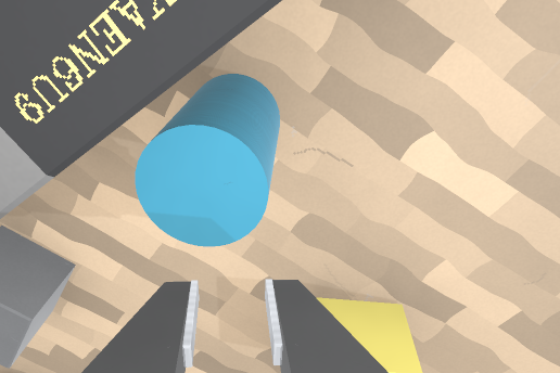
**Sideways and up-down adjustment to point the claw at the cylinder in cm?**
Left by 0.3 centimetres and up by 3.8 centimetres

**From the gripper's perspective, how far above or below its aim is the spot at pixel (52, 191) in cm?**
Up by 1.1 centimetres

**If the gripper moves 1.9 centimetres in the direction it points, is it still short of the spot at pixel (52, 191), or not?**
Yes

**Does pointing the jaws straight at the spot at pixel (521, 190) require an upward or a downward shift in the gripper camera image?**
Up

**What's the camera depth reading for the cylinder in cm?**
About 6.8 centimetres

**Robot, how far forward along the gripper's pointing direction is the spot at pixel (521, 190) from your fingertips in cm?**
About 1.3 centimetres

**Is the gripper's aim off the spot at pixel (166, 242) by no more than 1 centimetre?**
No

